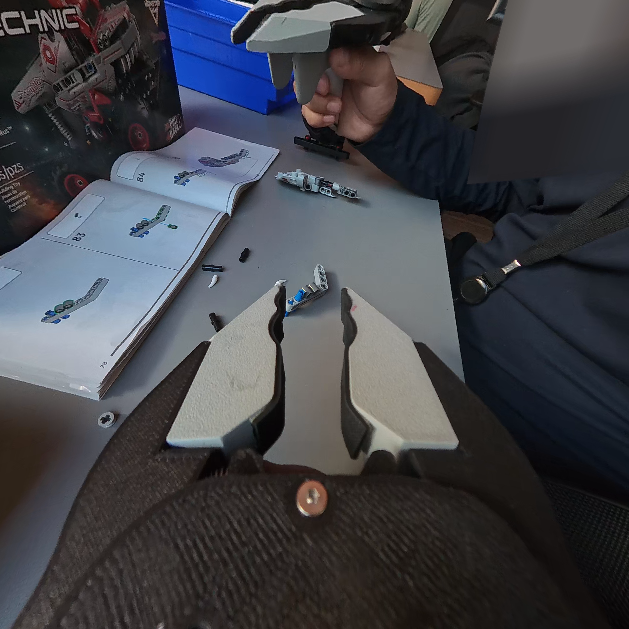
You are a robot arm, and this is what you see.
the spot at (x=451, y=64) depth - 39.6 inches
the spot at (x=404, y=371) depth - 3.2 inches
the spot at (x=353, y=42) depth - 8.3 inches
